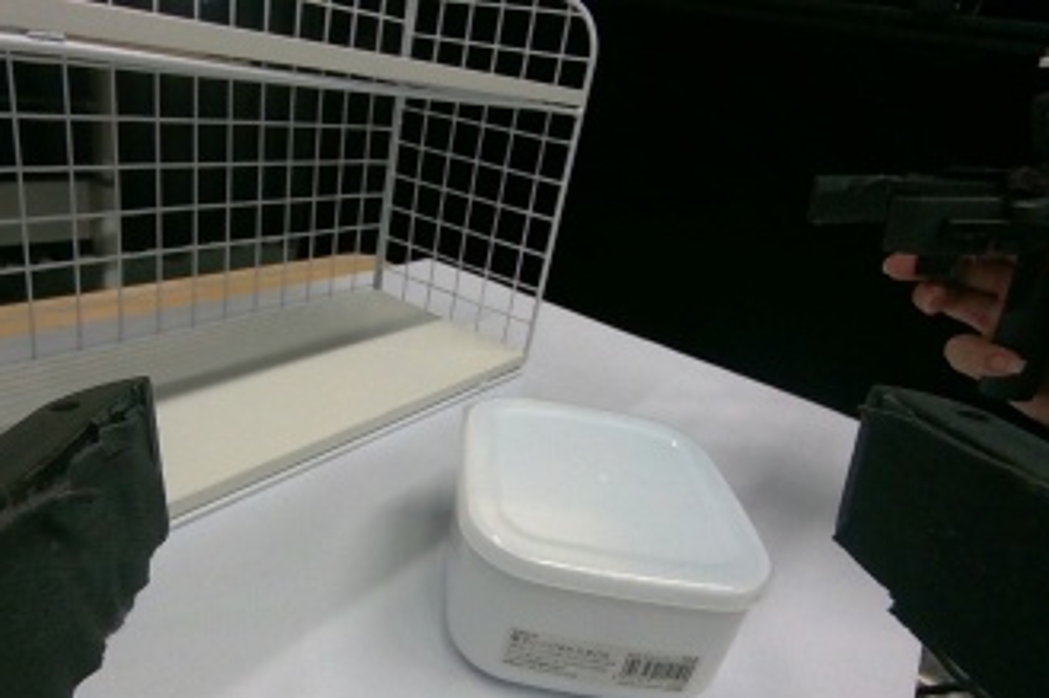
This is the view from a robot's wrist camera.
Would the container at x=597, y=521 go between two walls 2 inches apart?
no
